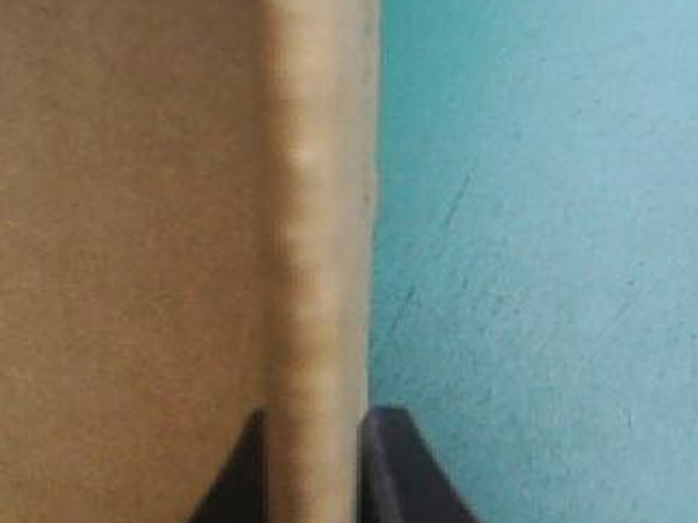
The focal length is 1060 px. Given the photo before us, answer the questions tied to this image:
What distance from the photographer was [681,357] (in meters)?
0.43

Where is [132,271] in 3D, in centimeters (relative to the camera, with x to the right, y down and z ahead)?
(-3.5, 0.2, 17.0)

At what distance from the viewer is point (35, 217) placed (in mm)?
169

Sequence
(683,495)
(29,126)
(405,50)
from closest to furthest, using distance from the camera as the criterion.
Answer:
(29,126)
(683,495)
(405,50)

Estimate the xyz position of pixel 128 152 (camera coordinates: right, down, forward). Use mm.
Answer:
(-34, -17, 164)

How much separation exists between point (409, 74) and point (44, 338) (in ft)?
1.10

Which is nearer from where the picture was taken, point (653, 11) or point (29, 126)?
point (29, 126)

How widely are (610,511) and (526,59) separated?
0.650ft

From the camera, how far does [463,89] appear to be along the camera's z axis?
0.48 metres

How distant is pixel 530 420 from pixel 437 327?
0.172 ft

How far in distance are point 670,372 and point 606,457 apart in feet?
0.14

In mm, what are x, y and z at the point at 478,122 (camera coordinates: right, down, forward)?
(58, -62, 474)

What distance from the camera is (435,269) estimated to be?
45.4cm

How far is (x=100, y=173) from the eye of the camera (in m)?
0.17

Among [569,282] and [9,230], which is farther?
[569,282]

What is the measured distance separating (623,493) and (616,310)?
7.2 cm

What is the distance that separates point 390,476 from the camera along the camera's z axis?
0.334ft

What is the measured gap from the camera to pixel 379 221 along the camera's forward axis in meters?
0.46

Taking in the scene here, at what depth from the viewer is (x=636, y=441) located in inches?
16.51

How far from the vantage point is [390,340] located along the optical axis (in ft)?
1.46

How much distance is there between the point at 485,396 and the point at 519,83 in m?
0.14

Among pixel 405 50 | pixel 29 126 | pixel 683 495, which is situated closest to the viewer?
pixel 29 126

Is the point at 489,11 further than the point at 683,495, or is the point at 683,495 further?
the point at 489,11
